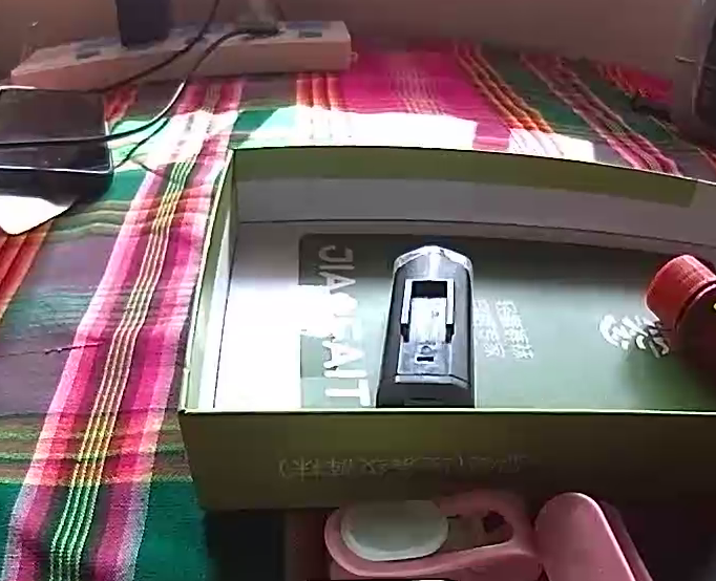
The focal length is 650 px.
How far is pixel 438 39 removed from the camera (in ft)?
1.90

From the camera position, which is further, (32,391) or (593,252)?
(593,252)

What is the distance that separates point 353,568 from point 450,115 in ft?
1.08

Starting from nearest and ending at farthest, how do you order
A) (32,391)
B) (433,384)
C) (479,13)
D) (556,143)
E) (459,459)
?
1. (459,459)
2. (433,384)
3. (32,391)
4. (556,143)
5. (479,13)

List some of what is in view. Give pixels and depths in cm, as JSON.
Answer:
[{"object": "green box", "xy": [540, 450], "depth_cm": 14.5}]

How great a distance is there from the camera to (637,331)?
22.7 cm

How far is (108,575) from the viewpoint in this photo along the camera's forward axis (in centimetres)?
13.7

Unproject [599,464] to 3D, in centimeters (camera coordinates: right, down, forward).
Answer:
(6.1, 4.1, 15.0)

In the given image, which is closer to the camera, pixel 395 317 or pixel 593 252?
pixel 395 317

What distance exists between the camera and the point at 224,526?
0.15 meters

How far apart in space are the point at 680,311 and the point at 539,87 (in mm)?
326

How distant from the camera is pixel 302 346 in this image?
206 mm

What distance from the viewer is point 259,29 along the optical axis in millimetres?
469

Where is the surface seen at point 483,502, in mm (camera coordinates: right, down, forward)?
(29, 47, 139)

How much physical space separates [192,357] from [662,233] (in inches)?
8.91

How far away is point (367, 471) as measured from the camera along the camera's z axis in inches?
5.71

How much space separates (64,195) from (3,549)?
189 millimetres

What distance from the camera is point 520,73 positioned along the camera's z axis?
51.0cm
